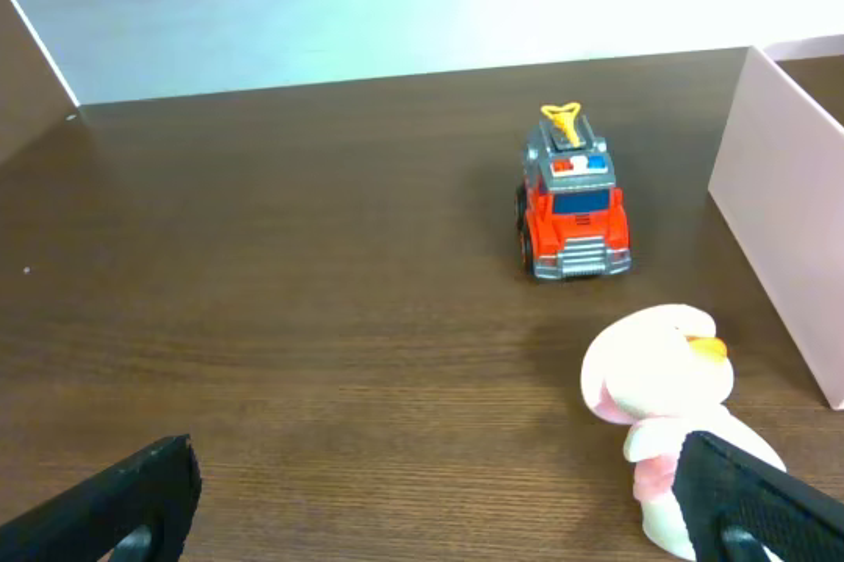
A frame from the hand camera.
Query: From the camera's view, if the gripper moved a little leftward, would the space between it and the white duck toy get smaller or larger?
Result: larger
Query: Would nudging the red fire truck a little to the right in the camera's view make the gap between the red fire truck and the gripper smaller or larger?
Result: larger
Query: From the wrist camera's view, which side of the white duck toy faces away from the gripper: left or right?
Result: right
